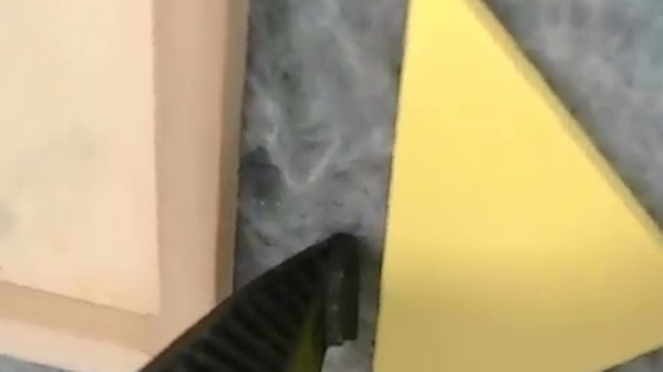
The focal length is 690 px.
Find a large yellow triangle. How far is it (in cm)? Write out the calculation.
Location: (533, 277)
Edges: (390, 201), (653, 225)
Apparent size = √((653 - 390)² + (225 - 201)²) = 264 px
Physical size ≈ 4.0 cm
Distance from the camera = focal length × physical size / apparent size = 690 × 4.0 / 264 = 10.5 cm
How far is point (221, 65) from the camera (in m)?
0.097
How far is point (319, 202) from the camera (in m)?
0.116
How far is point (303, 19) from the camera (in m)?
0.099
